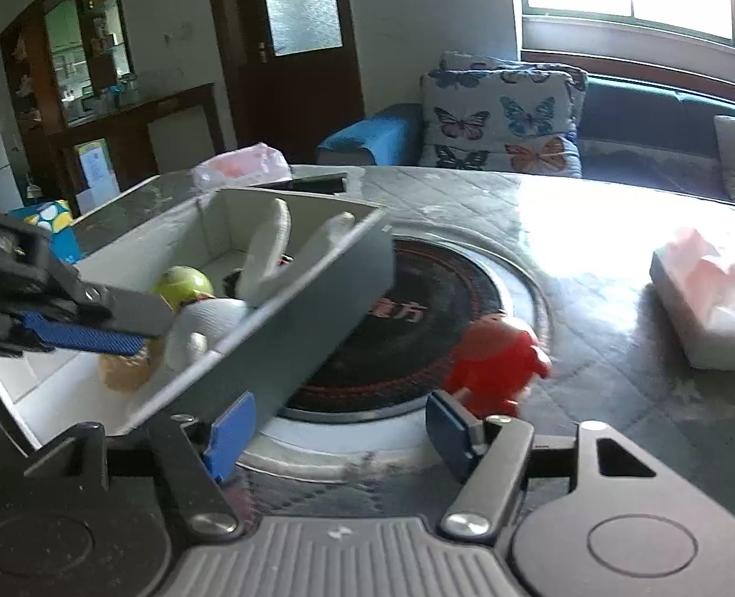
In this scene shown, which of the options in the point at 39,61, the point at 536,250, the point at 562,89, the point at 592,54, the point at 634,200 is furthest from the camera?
the point at 39,61

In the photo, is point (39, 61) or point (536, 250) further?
point (39, 61)

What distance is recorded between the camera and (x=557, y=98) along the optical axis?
133.6 centimetres

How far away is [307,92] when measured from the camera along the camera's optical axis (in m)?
2.220

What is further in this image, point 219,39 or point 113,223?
point 219,39

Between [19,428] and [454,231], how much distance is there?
39.2 centimetres

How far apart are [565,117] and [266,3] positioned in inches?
72.39

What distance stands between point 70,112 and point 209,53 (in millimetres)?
2402

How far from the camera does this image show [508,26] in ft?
5.033

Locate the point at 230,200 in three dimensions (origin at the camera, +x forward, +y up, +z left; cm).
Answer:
(39.5, 9.5, 13.1)

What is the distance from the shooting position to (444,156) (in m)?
1.514

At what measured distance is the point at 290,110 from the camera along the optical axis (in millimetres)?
2314

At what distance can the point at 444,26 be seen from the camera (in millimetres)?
1622

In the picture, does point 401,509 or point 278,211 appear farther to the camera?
point 278,211

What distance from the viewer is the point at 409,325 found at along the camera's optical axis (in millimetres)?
309

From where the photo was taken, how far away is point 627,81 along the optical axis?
142.3 centimetres

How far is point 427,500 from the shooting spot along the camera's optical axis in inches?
7.40

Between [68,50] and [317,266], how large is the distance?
4.534 meters

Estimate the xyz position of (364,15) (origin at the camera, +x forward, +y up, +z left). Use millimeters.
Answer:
(1722, 1326, -4)

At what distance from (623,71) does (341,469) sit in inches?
87.36

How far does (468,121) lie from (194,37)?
1763 millimetres

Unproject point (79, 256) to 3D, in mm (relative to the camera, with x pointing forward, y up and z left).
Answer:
(447, 51, 354)

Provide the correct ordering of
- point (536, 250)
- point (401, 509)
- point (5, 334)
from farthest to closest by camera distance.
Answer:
point (536, 250) > point (401, 509) > point (5, 334)
